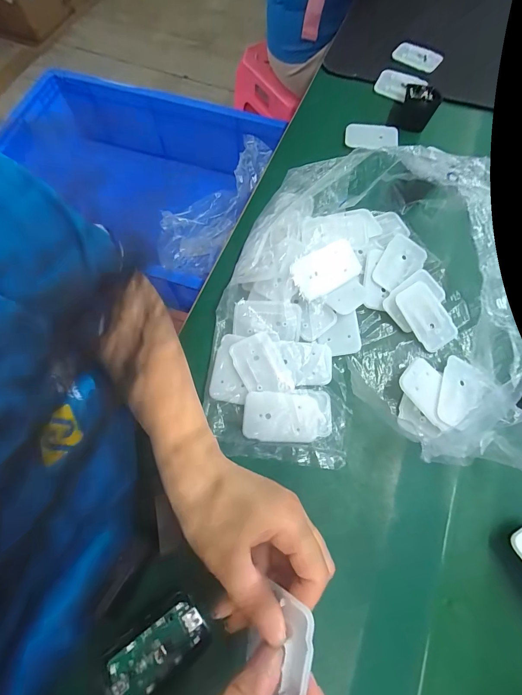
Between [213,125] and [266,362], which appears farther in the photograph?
[213,125]

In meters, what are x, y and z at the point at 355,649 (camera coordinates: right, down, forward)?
(0.077, 0.245, 0.264)

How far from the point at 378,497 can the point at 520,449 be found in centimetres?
12.1

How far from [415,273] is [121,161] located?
77.4cm

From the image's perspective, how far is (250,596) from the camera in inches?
7.08

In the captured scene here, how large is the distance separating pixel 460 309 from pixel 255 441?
256 mm

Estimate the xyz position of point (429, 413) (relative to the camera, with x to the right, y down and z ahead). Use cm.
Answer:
(15.6, 6.1, 30.0)

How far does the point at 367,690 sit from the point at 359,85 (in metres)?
0.689

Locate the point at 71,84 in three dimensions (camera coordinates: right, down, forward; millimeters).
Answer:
(-365, -508, 628)

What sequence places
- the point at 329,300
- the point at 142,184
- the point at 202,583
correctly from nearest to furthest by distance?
the point at 202,583 < the point at 329,300 < the point at 142,184

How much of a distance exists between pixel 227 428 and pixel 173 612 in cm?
14.2

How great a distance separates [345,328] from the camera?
0.333 meters

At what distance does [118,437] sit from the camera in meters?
0.239

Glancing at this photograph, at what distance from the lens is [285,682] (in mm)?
179

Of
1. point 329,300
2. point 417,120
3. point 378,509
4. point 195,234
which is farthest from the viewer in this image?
point 195,234

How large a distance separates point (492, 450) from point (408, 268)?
0.194 meters

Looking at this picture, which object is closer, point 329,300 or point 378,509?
point 378,509

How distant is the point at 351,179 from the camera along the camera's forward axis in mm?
347

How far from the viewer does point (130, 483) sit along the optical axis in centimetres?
25.4

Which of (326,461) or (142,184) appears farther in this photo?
(142,184)

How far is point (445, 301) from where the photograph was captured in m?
0.353

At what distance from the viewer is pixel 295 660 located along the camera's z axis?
0.178 metres

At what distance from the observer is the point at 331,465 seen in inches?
11.69
